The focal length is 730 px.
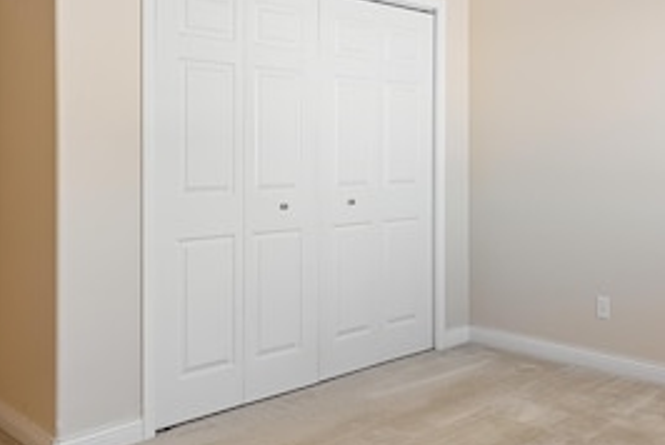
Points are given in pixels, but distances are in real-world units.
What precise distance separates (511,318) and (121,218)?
8.32 ft

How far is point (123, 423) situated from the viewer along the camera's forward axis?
10.6 feet

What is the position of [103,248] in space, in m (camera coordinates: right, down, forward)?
(-0.93, 0.09, 3.09)

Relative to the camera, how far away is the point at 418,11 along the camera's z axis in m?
4.35

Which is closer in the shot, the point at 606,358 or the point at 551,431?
the point at 551,431

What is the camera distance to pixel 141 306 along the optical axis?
323 cm

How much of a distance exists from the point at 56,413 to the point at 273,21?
6.56 ft

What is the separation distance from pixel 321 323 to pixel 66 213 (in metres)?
1.56

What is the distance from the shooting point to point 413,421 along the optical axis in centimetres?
345

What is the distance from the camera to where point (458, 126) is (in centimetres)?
465

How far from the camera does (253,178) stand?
11.9 feet

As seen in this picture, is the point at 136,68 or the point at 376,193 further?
the point at 376,193

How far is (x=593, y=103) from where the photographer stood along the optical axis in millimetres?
4024

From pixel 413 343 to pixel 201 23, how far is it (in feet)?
7.58

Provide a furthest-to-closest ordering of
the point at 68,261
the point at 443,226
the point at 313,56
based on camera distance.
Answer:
1. the point at 443,226
2. the point at 313,56
3. the point at 68,261

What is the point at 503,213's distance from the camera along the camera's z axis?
456cm

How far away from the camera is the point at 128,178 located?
3.14 meters

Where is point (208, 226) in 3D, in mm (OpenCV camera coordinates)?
(-568, 1, 3460)

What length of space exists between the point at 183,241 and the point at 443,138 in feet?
6.26

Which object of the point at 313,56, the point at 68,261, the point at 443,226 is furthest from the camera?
the point at 443,226

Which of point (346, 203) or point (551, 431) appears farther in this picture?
point (346, 203)

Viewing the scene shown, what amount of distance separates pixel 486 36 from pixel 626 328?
1.95 metres

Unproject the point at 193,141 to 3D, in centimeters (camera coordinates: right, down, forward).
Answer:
(-63, -39, 337)
